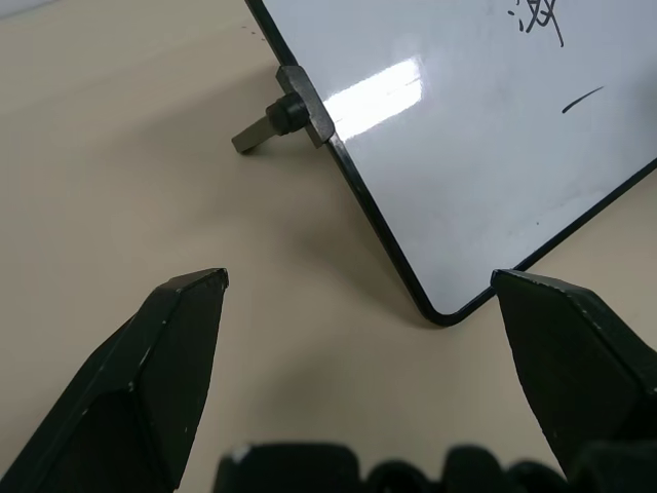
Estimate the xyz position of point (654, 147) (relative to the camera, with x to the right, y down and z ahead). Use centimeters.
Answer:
(15.9, -4.9, 19.5)

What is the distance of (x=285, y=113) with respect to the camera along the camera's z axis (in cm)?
12.8

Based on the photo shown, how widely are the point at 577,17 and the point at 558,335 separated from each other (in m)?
0.170

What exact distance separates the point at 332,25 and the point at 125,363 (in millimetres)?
128

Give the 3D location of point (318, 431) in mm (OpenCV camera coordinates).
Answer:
(-4, 61, 132)

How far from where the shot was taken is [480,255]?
0.520 feet

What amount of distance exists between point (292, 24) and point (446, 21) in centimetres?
6.4

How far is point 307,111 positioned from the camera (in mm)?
132

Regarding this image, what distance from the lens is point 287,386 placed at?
0.140m

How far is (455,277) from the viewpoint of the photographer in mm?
154

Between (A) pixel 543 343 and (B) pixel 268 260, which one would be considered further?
(B) pixel 268 260

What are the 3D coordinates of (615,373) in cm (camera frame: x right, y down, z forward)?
(4.5, 2.0, 6.3)

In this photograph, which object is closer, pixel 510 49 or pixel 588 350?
pixel 588 350

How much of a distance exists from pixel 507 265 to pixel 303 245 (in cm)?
8.6

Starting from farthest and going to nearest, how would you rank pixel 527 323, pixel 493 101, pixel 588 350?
1. pixel 493 101
2. pixel 527 323
3. pixel 588 350

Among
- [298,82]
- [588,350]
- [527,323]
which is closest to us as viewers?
[588,350]

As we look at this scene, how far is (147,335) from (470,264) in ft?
0.409

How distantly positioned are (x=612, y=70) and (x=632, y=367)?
0.594 ft

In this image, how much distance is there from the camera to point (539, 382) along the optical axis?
8.3cm

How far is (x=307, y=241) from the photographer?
0.600 feet

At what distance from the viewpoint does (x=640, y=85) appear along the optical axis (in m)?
0.192

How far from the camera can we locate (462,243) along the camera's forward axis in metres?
0.156

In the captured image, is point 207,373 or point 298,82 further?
point 298,82
